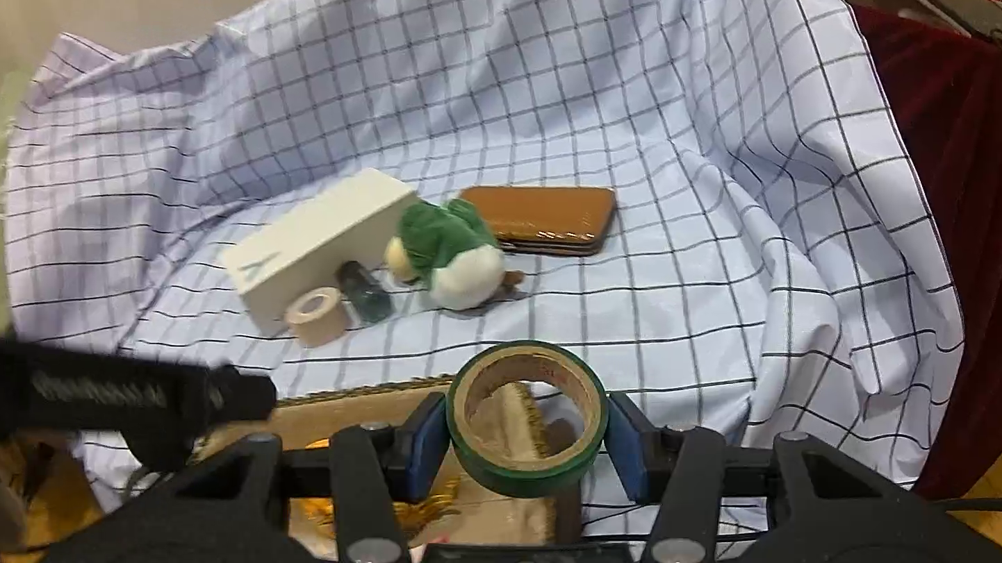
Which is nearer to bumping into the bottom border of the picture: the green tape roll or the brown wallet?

The green tape roll

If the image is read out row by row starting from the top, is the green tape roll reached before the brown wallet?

No

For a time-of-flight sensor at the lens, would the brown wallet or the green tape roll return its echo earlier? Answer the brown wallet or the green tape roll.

The green tape roll

